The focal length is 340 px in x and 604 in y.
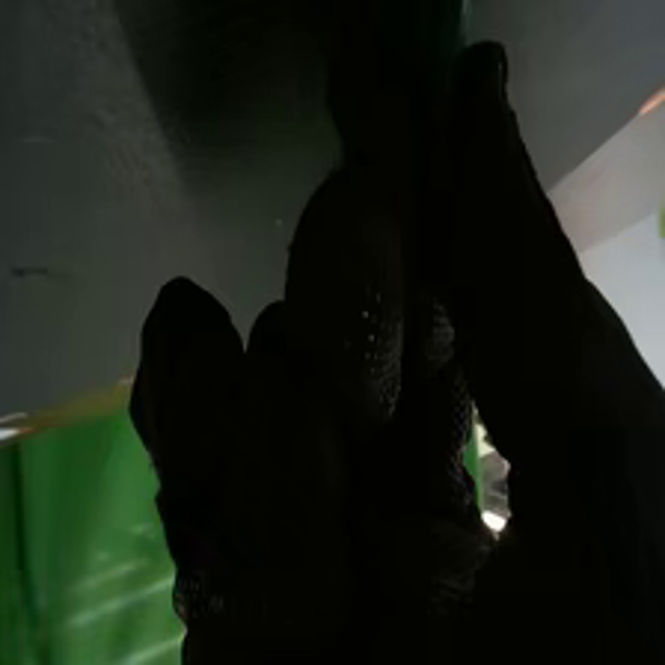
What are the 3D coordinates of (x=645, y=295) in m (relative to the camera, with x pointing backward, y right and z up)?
(-1.710, 1.594, 0.101)

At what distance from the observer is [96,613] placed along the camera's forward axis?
107.9cm

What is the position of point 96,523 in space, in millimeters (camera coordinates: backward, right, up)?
(-1098, -791, -361)

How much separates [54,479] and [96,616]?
28.5cm

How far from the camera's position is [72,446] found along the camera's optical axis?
1.100m

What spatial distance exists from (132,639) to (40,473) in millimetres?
425

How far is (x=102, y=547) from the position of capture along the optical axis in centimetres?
109.7

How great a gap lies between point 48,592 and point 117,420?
13.65 inches

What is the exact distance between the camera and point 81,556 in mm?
1082

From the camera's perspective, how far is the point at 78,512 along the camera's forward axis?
1.089 meters

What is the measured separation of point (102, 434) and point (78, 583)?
270mm

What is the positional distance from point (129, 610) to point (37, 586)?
270mm

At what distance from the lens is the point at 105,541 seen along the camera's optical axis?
1.100 metres

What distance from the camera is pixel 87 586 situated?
1079mm

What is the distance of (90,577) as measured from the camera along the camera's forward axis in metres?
1.083

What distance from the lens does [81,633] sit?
1.066 m

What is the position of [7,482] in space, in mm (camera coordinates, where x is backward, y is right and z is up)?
(-1059, -1043, -272)

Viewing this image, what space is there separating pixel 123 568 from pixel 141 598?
0.266ft
